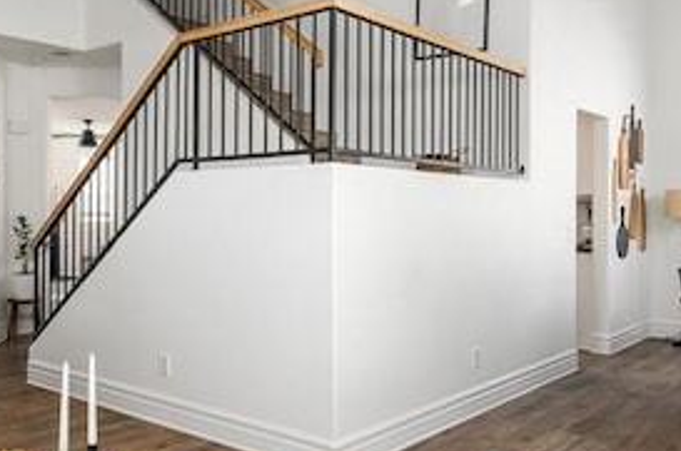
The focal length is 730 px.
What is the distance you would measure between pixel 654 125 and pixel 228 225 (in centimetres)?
549

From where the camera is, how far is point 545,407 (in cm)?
491

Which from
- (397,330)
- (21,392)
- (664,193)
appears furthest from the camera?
(664,193)

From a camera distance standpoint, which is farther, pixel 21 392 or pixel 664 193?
pixel 664 193

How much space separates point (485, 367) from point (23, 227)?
5343mm

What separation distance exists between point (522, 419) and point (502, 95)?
7.34 ft

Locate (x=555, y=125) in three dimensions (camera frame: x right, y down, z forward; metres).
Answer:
(1.62, -0.77, 5.71)

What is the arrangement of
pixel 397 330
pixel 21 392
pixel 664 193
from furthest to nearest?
pixel 664 193 → pixel 21 392 → pixel 397 330

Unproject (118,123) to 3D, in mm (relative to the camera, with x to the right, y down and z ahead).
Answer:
(-1464, -670, 4648)

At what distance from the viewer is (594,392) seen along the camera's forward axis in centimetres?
534

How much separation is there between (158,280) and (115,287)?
0.44 metres

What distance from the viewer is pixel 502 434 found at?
14.2 ft

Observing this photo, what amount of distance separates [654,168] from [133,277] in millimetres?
5654

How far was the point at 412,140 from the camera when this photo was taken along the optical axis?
5.68 metres

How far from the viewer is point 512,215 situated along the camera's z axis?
16.9ft

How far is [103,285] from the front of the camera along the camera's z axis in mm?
4692

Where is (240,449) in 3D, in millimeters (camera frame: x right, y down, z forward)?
(-548, 1208, 3884)

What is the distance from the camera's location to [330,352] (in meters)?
3.55

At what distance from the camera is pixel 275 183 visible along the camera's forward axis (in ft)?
12.3

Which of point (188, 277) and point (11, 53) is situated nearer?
point (188, 277)

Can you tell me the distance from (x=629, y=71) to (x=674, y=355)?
2.69m

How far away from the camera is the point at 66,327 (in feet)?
16.4

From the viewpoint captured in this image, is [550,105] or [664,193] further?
[664,193]
